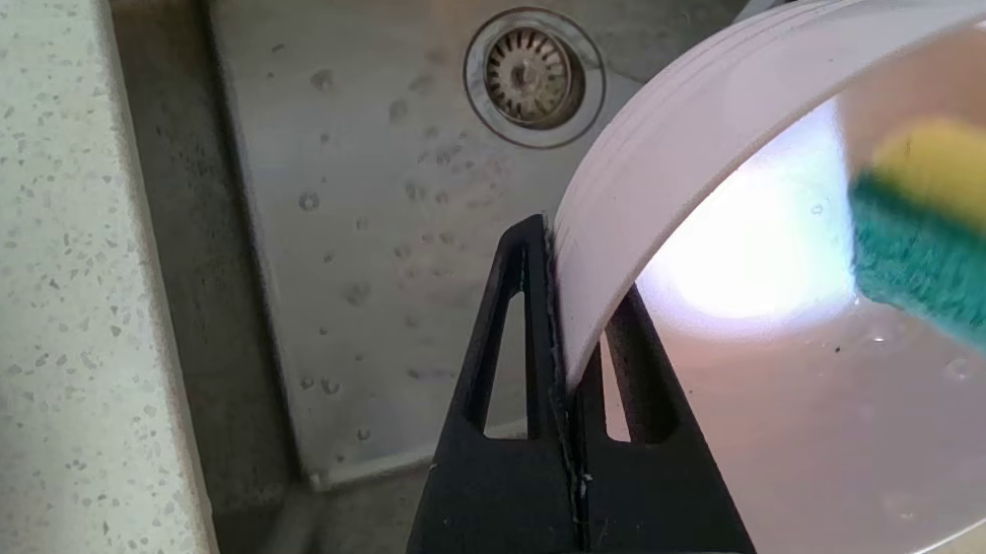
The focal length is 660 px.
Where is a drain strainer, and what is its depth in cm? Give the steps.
Location: (535, 75)
Edge pixels: (465, 78), (604, 78)
Size in the image = 604 − 465 = 139 px
Physical size ≈ 11.5 cm
Distance = focal length × physical size ÷ size in the image = 660 × 11.5 ÷ 139 = 54.6 cm
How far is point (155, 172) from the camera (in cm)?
28.9
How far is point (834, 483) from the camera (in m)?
0.165
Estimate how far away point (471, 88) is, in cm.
52.0
